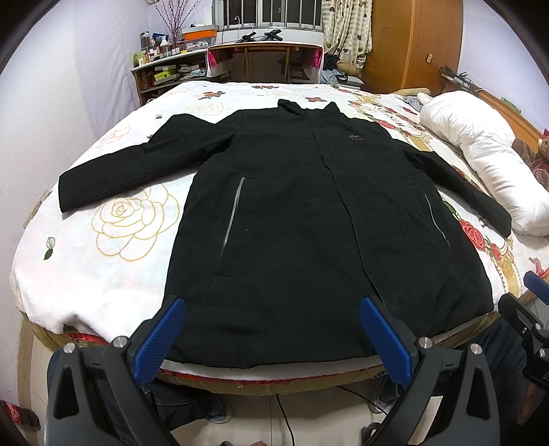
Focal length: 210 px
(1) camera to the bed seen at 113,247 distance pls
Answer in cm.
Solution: 26.8
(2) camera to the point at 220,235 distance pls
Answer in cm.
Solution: 27.4
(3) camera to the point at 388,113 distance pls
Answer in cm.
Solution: 82.5
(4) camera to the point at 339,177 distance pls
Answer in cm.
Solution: 34.1
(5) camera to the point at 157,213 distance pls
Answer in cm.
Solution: 32.6
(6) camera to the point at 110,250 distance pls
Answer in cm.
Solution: 26.4
